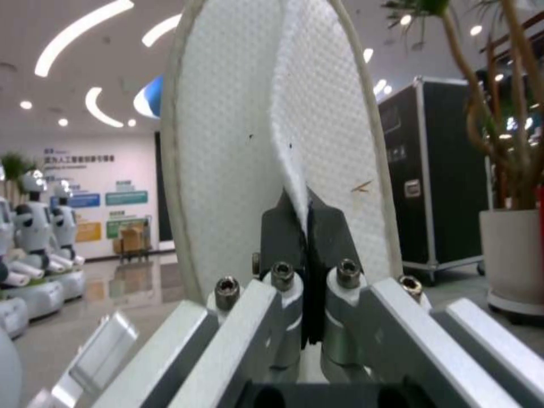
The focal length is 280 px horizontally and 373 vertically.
From the viewpoint of this photo, the spot at pixel (488, 200) is 2.4 meters away.
With the spot at pixel (445, 296) set to zero depth, the spot at pixel (404, 242) sits at 0.5 meters.
As the crow flies, the spot at pixel (445, 296) to the spot at pixel (439, 251) is 0.4 meters.
Of the spot at pixel (506, 265) and the spot at pixel (469, 154), the one in front from the camera's view is the spot at pixel (506, 265).
